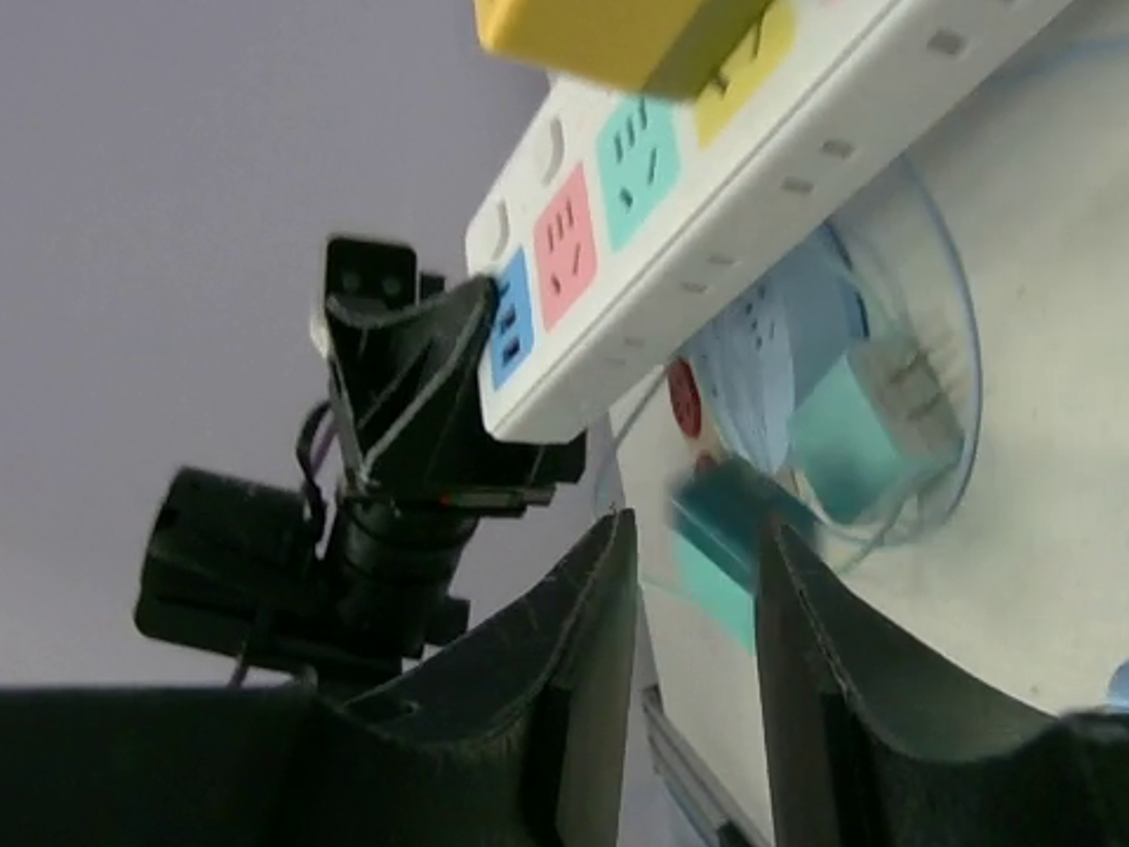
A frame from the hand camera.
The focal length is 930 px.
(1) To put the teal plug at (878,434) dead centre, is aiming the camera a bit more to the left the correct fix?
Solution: no
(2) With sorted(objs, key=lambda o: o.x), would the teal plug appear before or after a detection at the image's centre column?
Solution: after
